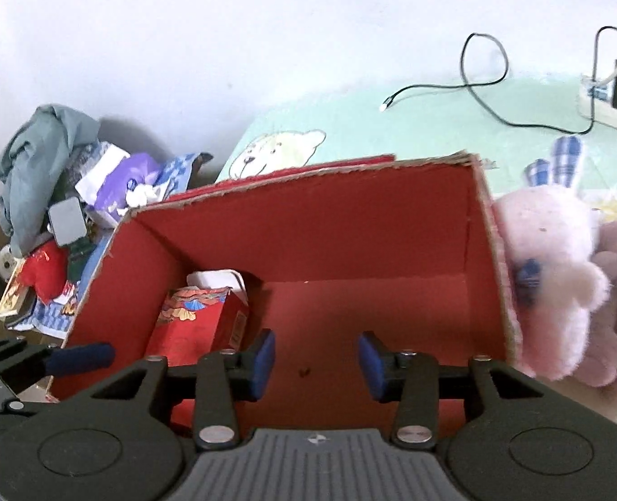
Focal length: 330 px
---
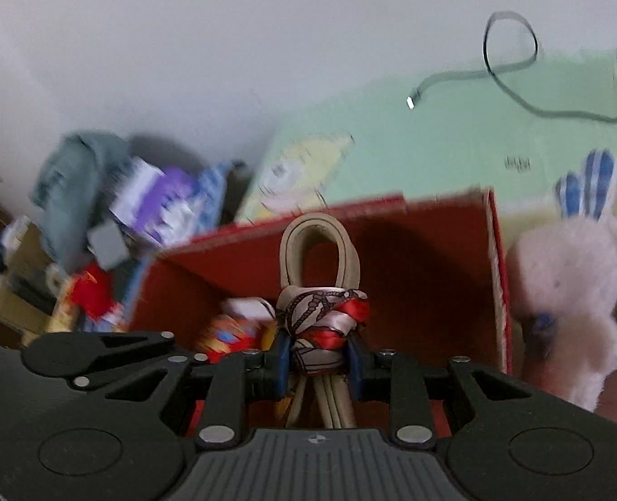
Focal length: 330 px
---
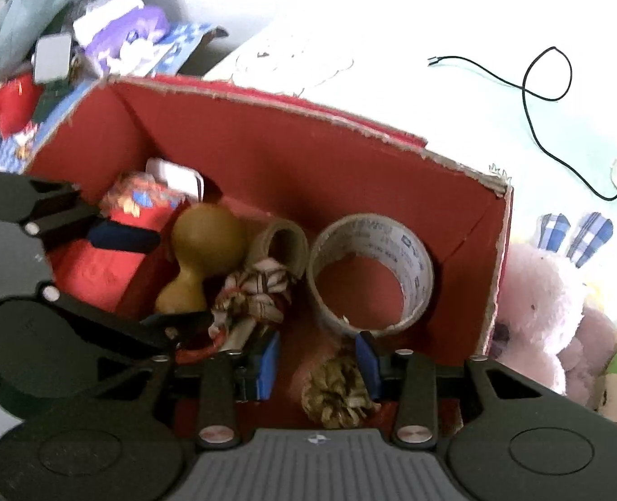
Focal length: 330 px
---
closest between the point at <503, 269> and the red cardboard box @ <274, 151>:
the point at <503, 269>
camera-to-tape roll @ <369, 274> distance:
268 mm
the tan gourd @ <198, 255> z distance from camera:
227 mm
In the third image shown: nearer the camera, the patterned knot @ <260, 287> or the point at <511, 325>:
the point at <511, 325>
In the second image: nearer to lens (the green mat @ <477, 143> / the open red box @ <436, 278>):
the open red box
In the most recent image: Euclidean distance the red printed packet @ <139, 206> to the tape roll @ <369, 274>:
196 mm
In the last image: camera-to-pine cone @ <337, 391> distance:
194 mm
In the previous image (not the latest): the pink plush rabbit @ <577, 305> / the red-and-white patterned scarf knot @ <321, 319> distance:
121 mm
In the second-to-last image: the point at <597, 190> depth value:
139 mm
